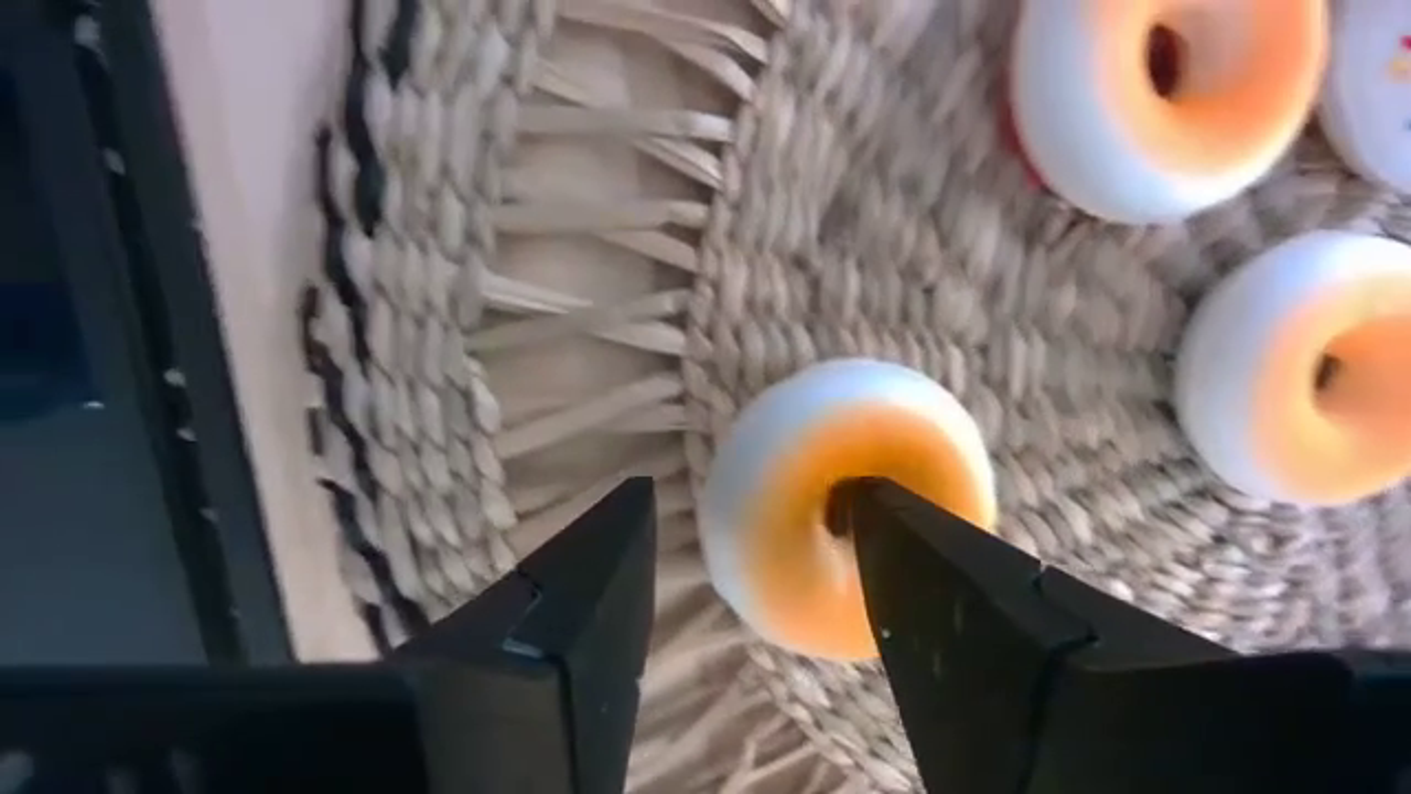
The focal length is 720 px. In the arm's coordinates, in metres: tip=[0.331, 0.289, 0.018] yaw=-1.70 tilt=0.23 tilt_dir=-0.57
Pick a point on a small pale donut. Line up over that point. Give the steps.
Small pale donut: pixel (860, 417)
Spot straight below the gripper: (771, 513)
Error right in the picture ≈ 0.013 m
Error up in the picture ≈ 0.014 m
Picture right, in the arm's axes = (cos(yaw), sin(yaw)) = (cos(-1.70), sin(-1.70)) = (-0.129, -0.992)
Picture up, in the arm's axes = (-sin(yaw), cos(yaw)) = (0.992, -0.129)
Move = error right × picture right + error up × picture up = 0.013 × (-0.129, -0.992) + 0.014 × (0.992, -0.129) = (0.012, -0.015) m
Target = tip + move = (0.331, 0.289) + (0.012, -0.015) = (0.343, 0.274) m
Distance to move = √(0.012² + (-0.015)²) = 0.019 m
Lined up to begin with (within 0.02 m)? 0.019 < 0.02, so yes
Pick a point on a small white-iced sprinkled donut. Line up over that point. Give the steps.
Small white-iced sprinkled donut: pixel (1363, 109)
Spot straight below the gripper: (771, 513)
Error right in the picture ≈ 0.103 m
Error up in the picture ≈ 0.064 m
Picture right, in the arm's axes = (cos(yaw), sin(yaw)) = (cos(-1.70), sin(-1.70)) = (-0.129, -0.992)
Picture up, in the arm's axes = (-sin(yaw), cos(yaw)) = (0.992, -0.129)
Move = error right × picture right + error up × picture up = 0.103 × (-0.129, -0.992) + 0.064 × (0.992, -0.129) = (0.050, -0.110) m
Target = tip + move = (0.331, 0.289) + (0.050, -0.110) = (0.381, 0.179) m
Distance to move = √(0.050² + (-0.110)²) = 0.121 m
Lined up to begin with (within 0.02 m)? 0.121 ≥ 0.02, so no
